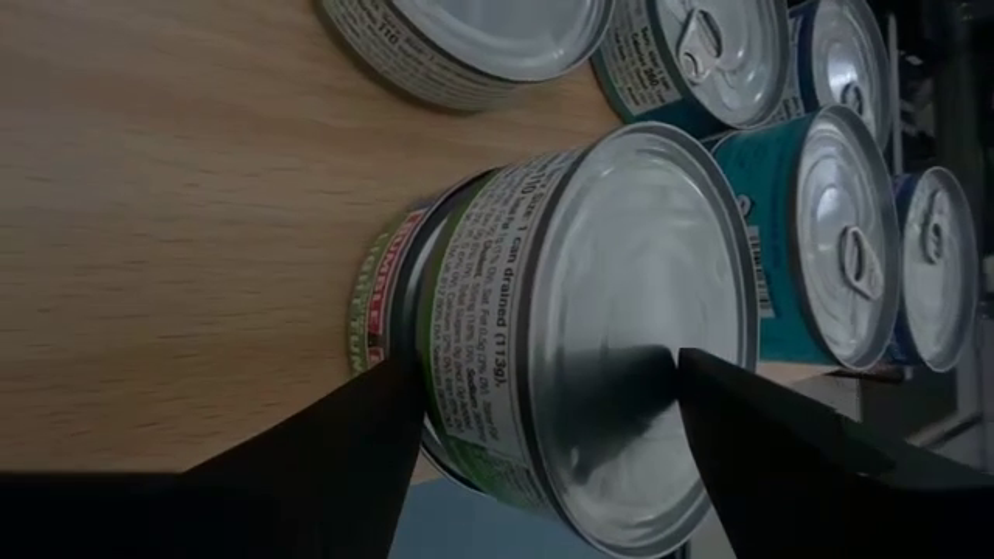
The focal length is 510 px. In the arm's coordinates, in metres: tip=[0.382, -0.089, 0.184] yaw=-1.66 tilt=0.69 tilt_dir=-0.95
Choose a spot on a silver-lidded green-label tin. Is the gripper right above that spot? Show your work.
Silver-lidded green-label tin: pixel (598, 317)
Where the gripper would land: (549, 367)
Gap right in the picture ≈ -0.003 m
Gap up in the picture ≈ 0.011 m
Picture right, in the arm's axes = (cos(yaw), sin(yaw)) = (cos(-1.66), sin(-1.66)) = (-0.089, -0.996)
Picture up, in the arm's axes = (-sin(yaw), cos(yaw)) = (0.996, -0.089)
Move = gap right × picture right + gap up × picture up = -0.003 × (-0.089, -0.996) + 0.011 × (0.996, -0.089) = (0.011, 0.002) m
Target = tip + move = (0.382, -0.089) + (0.011, 0.002) = (0.393, -0.087) m
Length of the move = √(0.011² + 0.002²) = 0.011 m
Lined up (within 0.02 m)? 0.011 < 0.02, so yes
